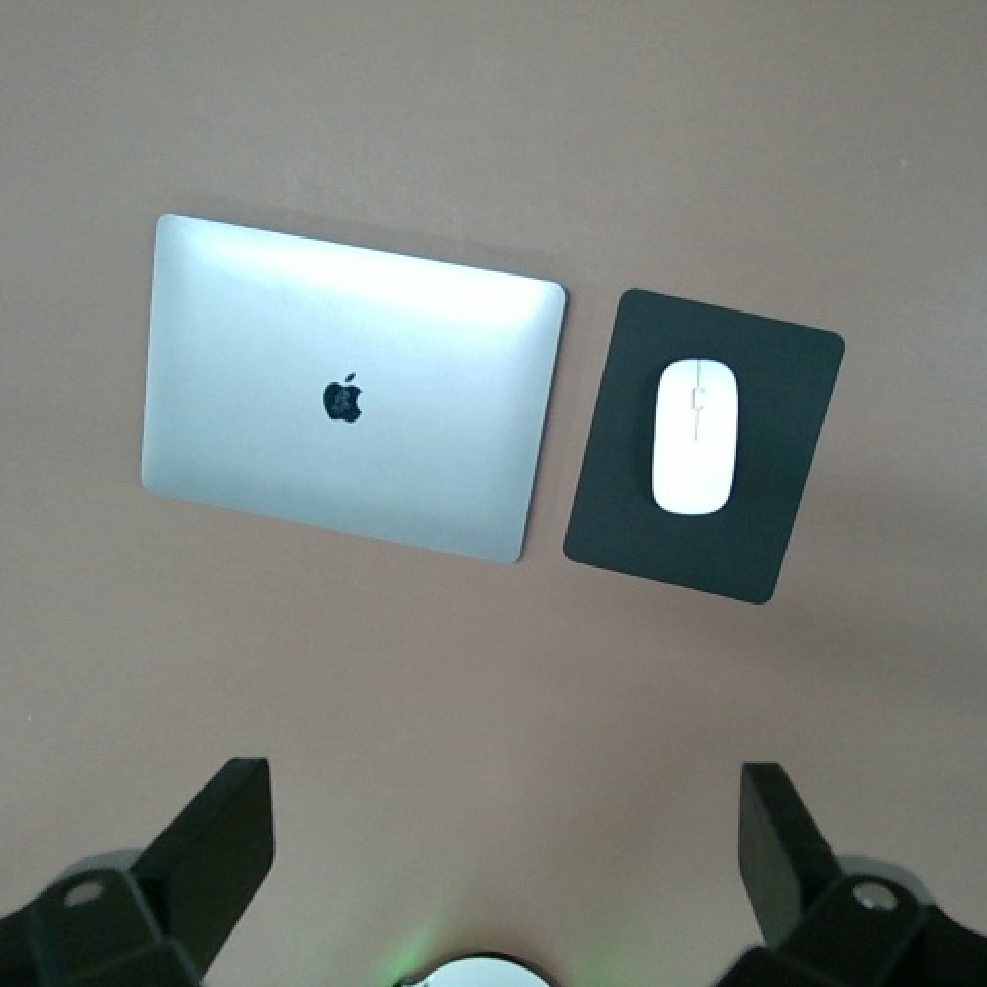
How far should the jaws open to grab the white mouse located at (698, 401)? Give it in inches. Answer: 2.3 inches.
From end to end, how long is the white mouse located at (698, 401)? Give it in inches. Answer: 4.4 inches.
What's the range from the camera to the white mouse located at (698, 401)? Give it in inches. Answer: 22.0 inches.
